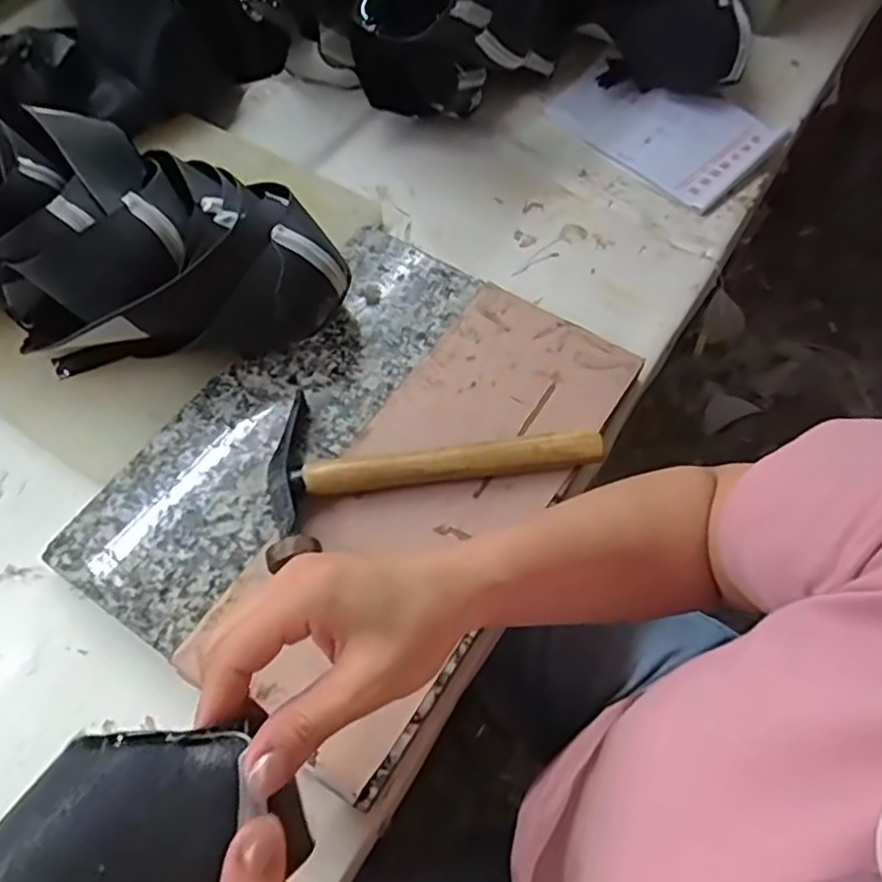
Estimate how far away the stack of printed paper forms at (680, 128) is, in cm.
69.9
